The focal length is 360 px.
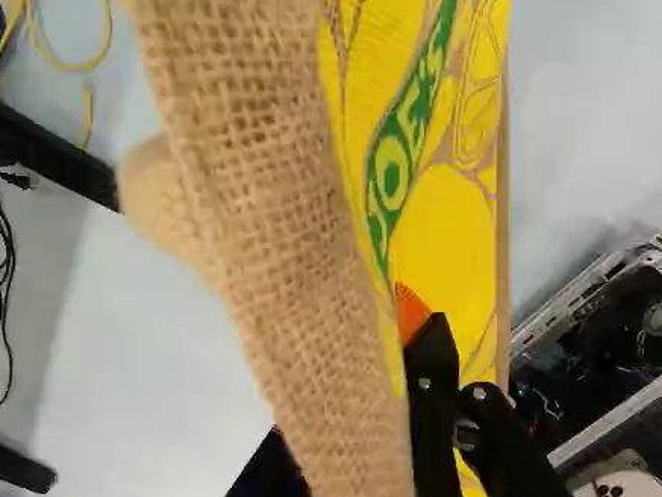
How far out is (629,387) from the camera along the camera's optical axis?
1.534 ft

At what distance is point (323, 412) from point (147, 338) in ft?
2.866

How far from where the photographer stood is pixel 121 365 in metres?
0.903

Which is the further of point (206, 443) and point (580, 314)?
point (206, 443)

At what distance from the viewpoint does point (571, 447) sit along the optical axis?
0.360 meters

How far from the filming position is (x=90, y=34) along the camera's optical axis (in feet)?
2.219

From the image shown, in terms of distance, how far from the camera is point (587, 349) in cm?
50.6

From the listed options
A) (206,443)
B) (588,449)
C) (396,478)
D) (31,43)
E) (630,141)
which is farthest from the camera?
(206,443)

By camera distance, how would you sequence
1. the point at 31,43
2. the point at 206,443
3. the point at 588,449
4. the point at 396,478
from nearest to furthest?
1. the point at 396,478
2. the point at 588,449
3. the point at 31,43
4. the point at 206,443

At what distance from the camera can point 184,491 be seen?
3.269 feet

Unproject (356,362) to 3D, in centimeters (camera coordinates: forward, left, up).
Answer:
(9.4, -0.7, -3.0)

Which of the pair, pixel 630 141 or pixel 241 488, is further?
pixel 630 141

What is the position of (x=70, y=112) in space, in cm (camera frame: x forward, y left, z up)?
(73.3, 46.2, 24.5)

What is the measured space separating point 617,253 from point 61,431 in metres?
1.304

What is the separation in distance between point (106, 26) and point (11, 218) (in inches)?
17.60

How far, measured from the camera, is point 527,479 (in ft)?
0.292

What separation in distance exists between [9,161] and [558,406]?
3.197 feet

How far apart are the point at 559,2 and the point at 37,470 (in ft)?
5.152

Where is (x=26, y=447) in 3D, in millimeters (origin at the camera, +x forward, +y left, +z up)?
(1073, 780, -517)

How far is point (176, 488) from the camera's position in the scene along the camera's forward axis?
3.276ft

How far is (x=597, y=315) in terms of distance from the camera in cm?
50.4

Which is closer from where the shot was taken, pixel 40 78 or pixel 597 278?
pixel 597 278

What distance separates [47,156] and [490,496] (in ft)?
2.736
